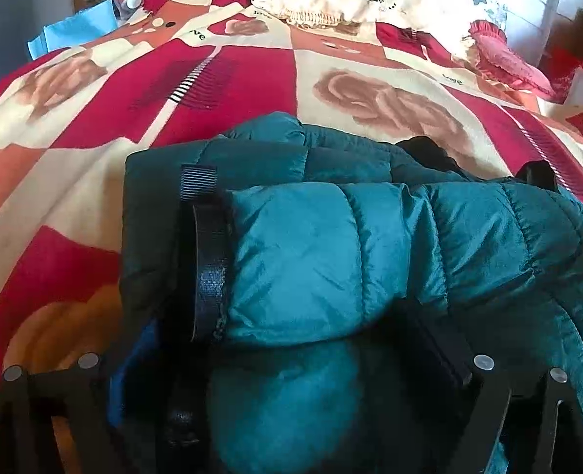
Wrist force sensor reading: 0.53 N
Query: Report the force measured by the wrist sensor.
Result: The wrist force sensor reads 0.53 N.
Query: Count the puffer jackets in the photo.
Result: One jacket
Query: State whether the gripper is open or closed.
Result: The gripper looks open, with its dark jaws spread apart at the bottom of the view.
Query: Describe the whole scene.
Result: A teal quilted garment with black trim lies folded on a cloth patterned in red, cream and orange. Dark gripper parts reach in along the bottom of the view, and more fabric is bunched up in the background.
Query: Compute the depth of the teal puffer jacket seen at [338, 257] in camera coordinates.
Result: 9 cm
